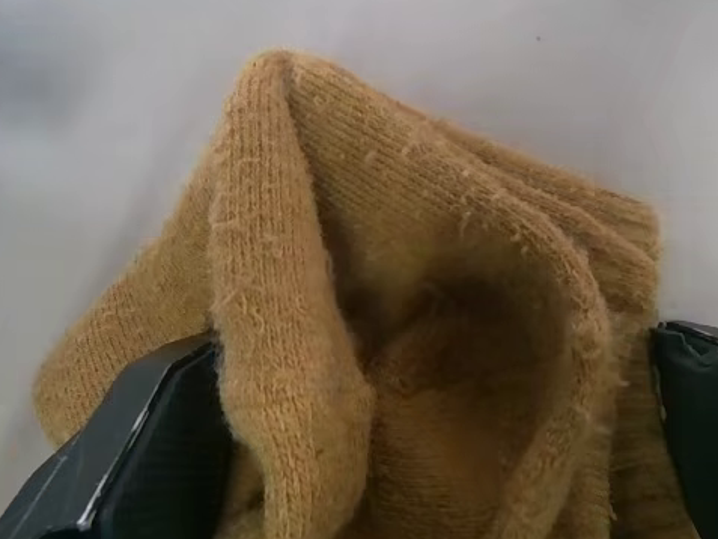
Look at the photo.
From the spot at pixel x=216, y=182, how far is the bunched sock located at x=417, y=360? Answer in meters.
Close to 0.040 m.
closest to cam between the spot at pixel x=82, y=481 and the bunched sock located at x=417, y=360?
The spot at pixel x=82, y=481, by the look of it.
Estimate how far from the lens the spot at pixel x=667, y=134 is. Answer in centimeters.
I'd say 11.9 cm.
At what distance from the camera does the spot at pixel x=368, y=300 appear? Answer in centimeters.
Approximately 9.3 cm.
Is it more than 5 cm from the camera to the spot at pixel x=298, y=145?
yes
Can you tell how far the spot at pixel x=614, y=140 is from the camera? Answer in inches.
The depth is 4.7 in.
